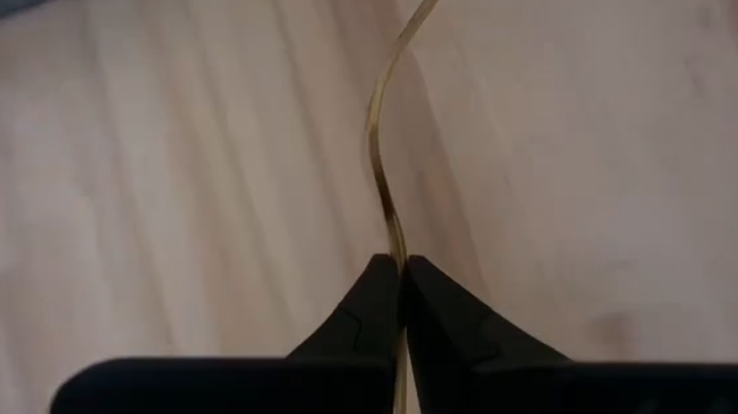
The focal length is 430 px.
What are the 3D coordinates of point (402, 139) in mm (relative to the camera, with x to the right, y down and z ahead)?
(13, -28, 173)

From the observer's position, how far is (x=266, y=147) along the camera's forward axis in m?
0.186

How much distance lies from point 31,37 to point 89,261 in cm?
12.1

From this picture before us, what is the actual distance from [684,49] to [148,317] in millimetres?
245

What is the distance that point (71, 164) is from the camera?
0.683 feet

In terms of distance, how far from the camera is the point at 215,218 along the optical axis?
0.190 meters

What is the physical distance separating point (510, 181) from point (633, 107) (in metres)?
0.051

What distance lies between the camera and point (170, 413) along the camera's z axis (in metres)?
0.035

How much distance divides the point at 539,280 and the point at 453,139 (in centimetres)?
6.3

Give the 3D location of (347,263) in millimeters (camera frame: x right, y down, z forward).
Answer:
(-9, 23, 176)

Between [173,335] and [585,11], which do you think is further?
[173,335]

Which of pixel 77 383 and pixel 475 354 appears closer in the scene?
pixel 77 383

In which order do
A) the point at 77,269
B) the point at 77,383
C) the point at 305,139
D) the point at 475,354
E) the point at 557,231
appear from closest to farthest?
1. the point at 77,383
2. the point at 475,354
3. the point at 557,231
4. the point at 305,139
5. the point at 77,269

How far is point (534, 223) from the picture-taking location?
161mm

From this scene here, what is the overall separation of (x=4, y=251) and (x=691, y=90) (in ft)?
1.033

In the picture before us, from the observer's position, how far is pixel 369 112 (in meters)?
0.177

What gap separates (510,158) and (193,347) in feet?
0.517

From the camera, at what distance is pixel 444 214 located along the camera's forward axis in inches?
6.64

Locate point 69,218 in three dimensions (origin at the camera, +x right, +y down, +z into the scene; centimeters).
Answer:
(-14.7, 0.5, 20.7)

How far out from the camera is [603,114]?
15.8cm

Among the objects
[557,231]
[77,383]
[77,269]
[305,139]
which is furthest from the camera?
[77,269]

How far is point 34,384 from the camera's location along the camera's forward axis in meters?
0.208

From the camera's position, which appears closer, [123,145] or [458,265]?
[458,265]
